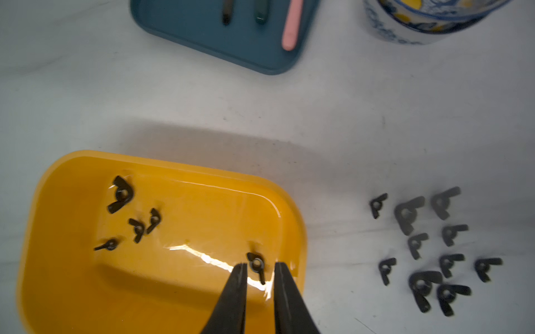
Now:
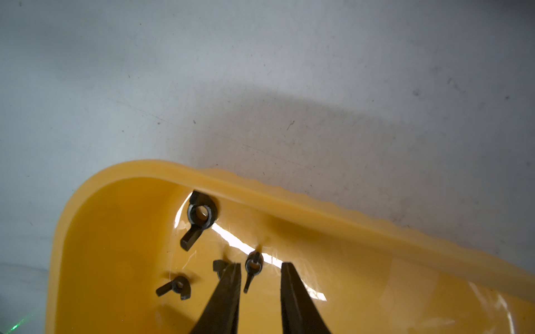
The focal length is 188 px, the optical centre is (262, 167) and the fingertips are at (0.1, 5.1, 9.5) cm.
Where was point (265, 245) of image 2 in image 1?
[162, 208]
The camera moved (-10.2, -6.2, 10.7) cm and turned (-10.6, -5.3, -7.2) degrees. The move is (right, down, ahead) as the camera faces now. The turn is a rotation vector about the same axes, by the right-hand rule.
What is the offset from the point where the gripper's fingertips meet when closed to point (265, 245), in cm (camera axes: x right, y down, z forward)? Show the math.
Match in image 1: (162, 208)
Lens distortion: small
Corrected for the turn = (162, 208) rotated by (10.6, 5.3, 7.2) degrees = (183, 161)
Shift in y = 161 - 245 = -84 px
Pixels from centre = 161 - 167 = -6 px
Depth = (focal length * move down - pixels from centre * move ahead) / shift = (188 * (-6.2) - (-6) * 10.7) / (-84) = (-1165.6 - (-64.2)) / (-84) = -1101.4 / (-84) = 13.1 cm
Right of the camera: about 0.2 cm
Down from the camera: about 5.1 cm
From the fingertips = (right, down, depth) - fingertips = (0.2, 5.1, 13.1) - (0.1, 5.1, 9.5) = (0.1, 0.0, 3.6) cm
Between the fingers? no
